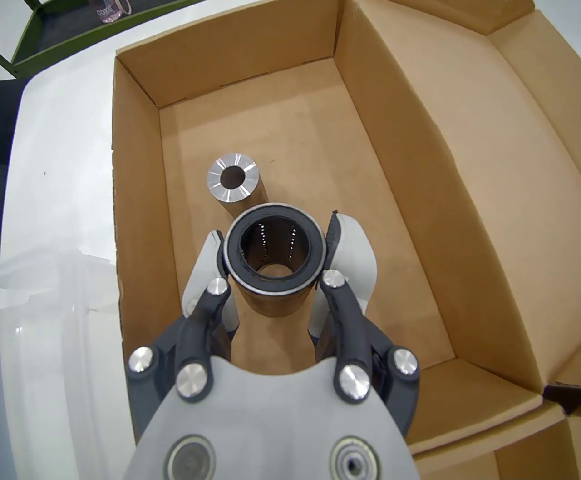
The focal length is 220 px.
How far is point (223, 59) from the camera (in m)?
0.205
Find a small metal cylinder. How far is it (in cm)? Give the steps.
Position in the image: (234, 182)
Endpoints: (212, 194), (259, 172)
Span in pixels = √((259 - 212)² + (194 - 172)²) = 52 px
Real span ≈ 3.5 cm
Depth = focal length × real span / span in pixels = 220 × 3.5 / 52 = 14.8 cm
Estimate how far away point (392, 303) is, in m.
0.165
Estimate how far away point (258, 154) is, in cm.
20.7
